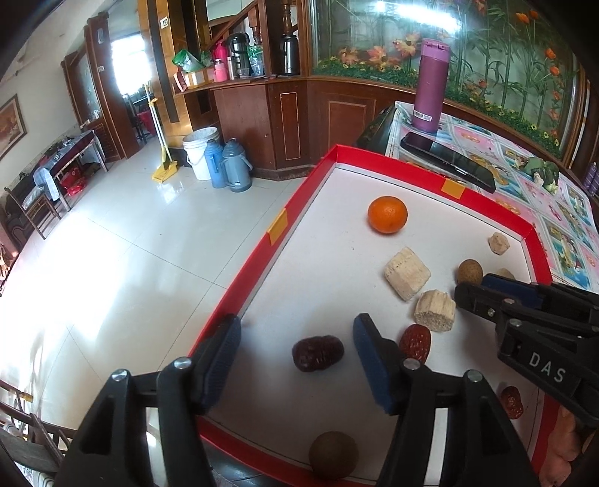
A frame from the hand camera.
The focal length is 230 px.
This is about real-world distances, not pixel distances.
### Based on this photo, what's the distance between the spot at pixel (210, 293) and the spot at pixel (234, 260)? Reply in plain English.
The 3D distance between the spot at pixel (210, 293) and the spot at pixel (234, 260) comes to 21.6 centimeters.

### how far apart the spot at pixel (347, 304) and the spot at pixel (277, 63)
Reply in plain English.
Measured point to point, the spot at pixel (347, 304) and the spot at pixel (277, 63) are 155.7 centimeters apart.

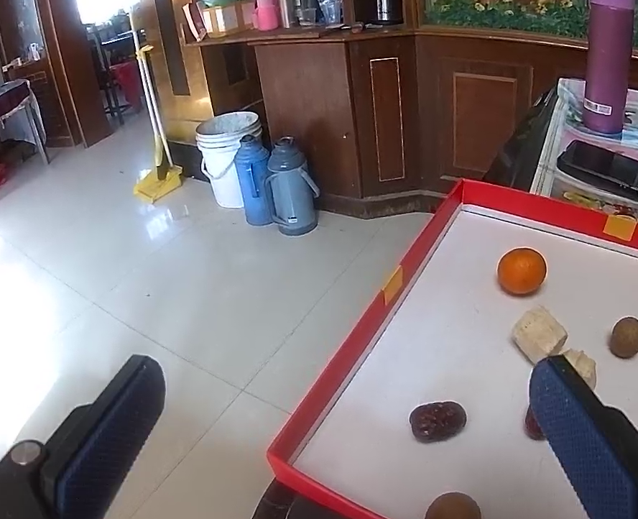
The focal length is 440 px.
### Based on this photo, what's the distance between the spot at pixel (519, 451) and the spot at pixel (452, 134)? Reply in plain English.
The 3D distance between the spot at pixel (519, 451) and the spot at pixel (452, 134) comes to 147.9 centimeters.

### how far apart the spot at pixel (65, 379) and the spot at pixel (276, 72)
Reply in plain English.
Measured point to point, the spot at pixel (65, 379) and the spot at pixel (276, 72) are 133.4 centimeters apart.

